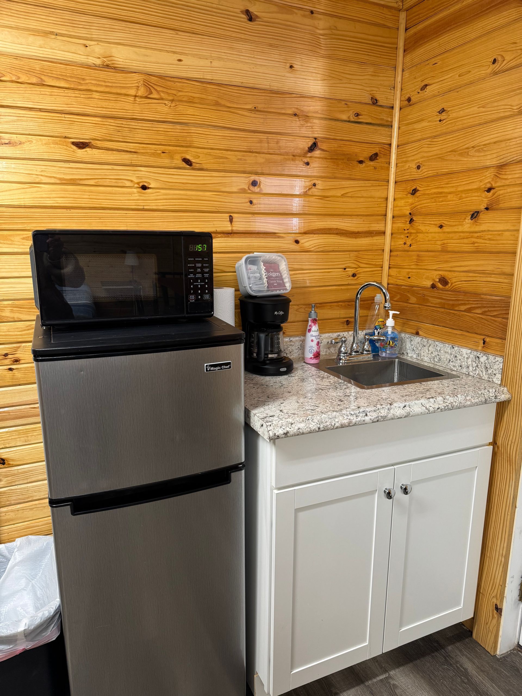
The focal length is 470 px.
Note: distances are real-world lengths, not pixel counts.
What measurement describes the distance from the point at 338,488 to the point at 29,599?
0.95m

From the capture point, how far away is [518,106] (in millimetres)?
1465

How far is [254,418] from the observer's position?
1.29 metres

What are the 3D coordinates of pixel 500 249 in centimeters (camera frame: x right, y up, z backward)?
(80, 33, -156)

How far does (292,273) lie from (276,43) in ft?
2.71

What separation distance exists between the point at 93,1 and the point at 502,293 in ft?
5.21

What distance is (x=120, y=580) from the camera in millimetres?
1203

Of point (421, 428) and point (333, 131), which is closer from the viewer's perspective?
point (421, 428)

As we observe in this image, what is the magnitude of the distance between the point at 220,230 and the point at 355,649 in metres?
1.48

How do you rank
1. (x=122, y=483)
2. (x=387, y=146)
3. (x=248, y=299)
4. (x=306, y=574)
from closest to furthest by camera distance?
1. (x=122, y=483)
2. (x=306, y=574)
3. (x=248, y=299)
4. (x=387, y=146)

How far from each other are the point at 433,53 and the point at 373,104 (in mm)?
268

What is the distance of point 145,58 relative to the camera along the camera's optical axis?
1.52 meters

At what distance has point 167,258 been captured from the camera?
129 cm

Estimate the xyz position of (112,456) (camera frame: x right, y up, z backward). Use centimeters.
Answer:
(-35, -26, -113)

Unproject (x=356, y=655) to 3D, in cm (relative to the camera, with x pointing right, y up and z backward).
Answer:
(30, -98, -150)

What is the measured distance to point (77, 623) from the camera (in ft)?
3.87

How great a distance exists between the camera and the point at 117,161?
60.8 inches

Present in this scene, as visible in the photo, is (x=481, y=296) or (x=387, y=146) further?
(x=387, y=146)

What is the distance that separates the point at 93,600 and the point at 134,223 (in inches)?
44.8

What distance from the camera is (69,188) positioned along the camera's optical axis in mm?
1503

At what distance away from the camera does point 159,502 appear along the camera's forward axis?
121 centimetres

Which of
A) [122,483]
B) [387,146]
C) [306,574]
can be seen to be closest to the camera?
[122,483]
